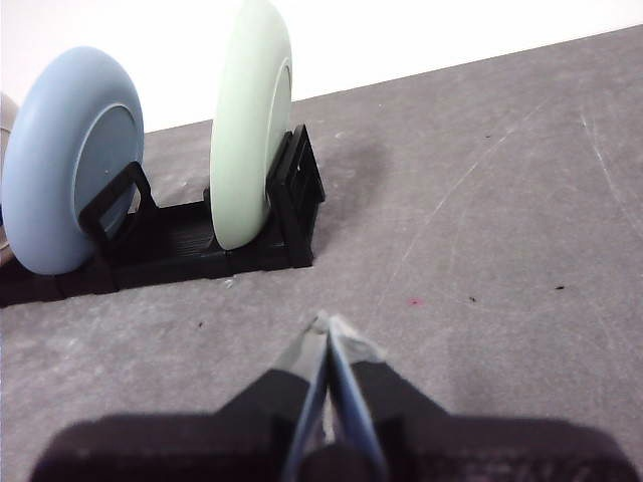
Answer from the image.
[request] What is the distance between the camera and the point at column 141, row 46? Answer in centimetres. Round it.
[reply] 74cm.
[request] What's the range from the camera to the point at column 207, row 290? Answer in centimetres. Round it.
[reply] 37cm.
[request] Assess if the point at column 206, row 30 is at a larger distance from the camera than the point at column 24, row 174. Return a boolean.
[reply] True
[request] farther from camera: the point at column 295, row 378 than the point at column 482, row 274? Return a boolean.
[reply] False
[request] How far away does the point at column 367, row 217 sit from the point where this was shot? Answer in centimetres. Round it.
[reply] 41cm.
